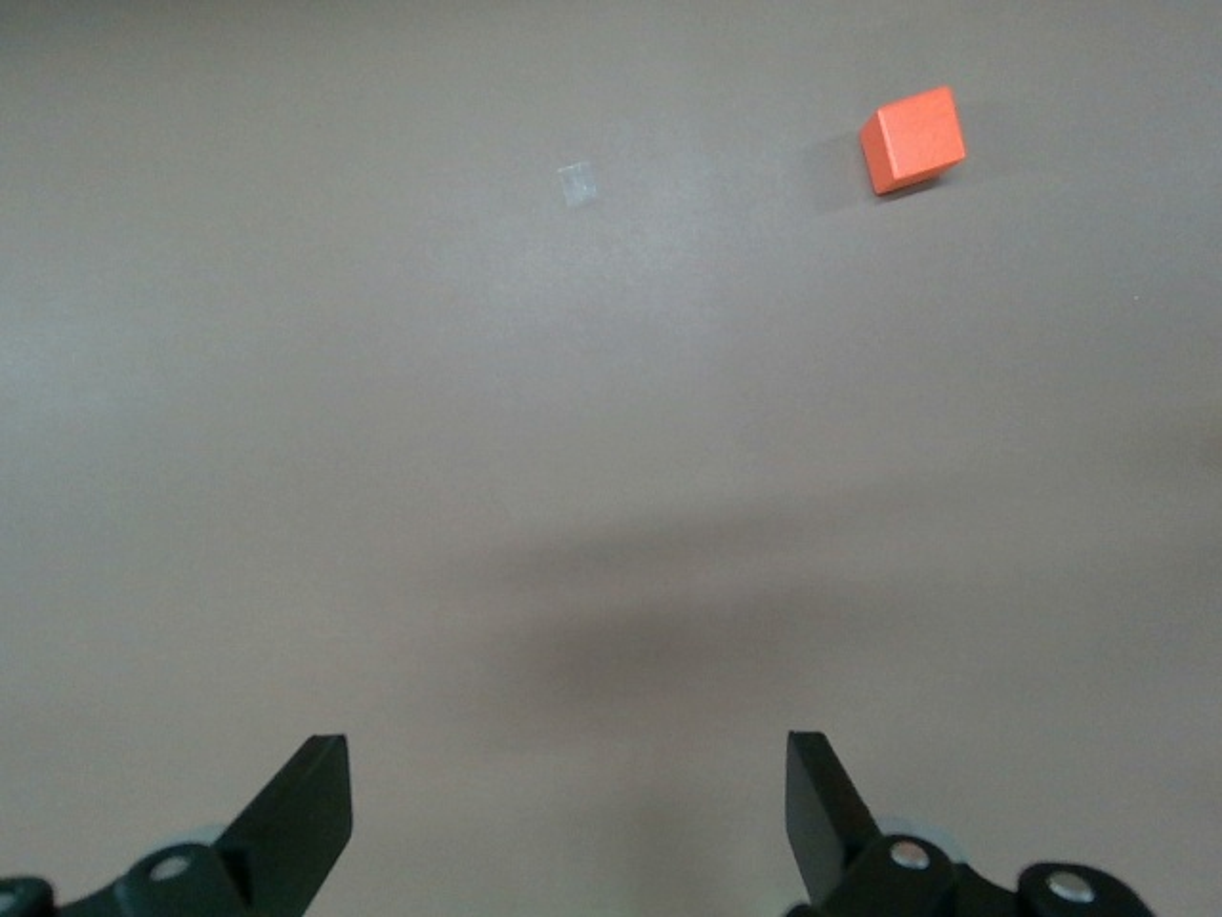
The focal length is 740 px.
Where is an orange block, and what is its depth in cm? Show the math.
Pixel: (913, 134)
Edges: (900, 99), (924, 178)
Apparent span = √((924 - 900)² + (178 - 99)²) = 83 px
Actual span ≈ 5.4 cm
Depth = focal length · actual span / apparent span = 740 · 5.4 / 83 = 48.1 cm
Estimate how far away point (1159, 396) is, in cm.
54.9
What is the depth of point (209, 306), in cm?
58.1
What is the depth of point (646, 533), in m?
0.587
